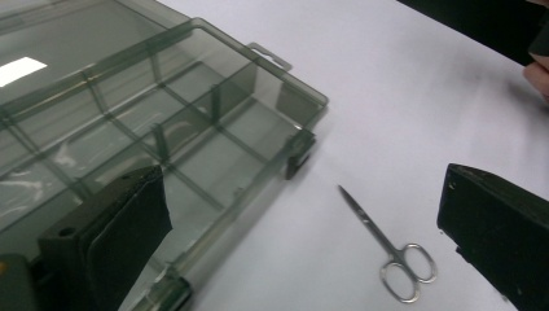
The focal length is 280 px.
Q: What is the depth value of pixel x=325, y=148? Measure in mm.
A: 231 millimetres, roughly.
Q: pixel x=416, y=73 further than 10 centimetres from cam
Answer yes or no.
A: yes
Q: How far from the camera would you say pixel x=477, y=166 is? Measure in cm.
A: It's 25.4 centimetres away.
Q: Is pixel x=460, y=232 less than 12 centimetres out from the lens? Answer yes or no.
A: yes
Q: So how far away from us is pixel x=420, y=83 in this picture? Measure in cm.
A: 30.6 centimetres from the camera.
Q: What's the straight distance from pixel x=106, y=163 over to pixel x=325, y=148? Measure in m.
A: About 0.160 metres, straight-line.
